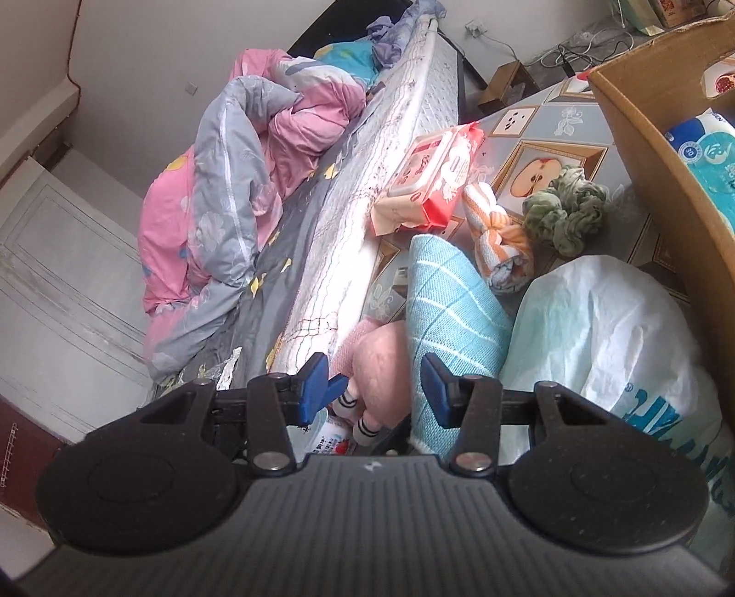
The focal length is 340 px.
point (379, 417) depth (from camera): 26 cm
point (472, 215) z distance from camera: 32 cm
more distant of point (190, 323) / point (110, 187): point (110, 187)
